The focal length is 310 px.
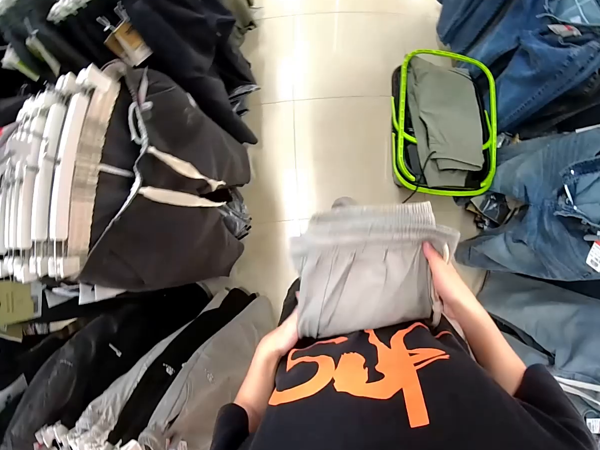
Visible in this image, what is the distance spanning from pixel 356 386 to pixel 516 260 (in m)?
0.799

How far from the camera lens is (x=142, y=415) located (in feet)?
1.448

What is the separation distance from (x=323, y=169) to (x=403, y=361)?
1.220 meters

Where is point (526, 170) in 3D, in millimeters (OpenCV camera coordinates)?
(684, -191, 750)

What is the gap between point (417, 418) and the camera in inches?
7.91

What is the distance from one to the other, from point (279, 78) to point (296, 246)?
1358 mm

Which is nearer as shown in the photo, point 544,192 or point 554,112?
point 544,192

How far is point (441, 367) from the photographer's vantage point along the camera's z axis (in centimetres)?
25.3

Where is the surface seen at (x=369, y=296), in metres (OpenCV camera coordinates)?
(0.089, 0.092, 0.382)

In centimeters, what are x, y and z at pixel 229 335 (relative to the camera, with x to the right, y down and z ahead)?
(-21.2, 30.9, 83.1)

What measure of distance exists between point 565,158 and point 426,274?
0.627m

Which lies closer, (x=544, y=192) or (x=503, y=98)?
(x=544, y=192)

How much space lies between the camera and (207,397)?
54.7 cm

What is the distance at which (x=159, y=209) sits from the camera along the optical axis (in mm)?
512

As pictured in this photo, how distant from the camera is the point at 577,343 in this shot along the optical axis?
52.2 centimetres

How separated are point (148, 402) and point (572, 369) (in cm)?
103.5

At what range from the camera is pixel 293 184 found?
144.0 centimetres

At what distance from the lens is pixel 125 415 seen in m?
0.429

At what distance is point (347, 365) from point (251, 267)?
118.8 centimetres

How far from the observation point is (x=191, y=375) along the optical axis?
56.7cm
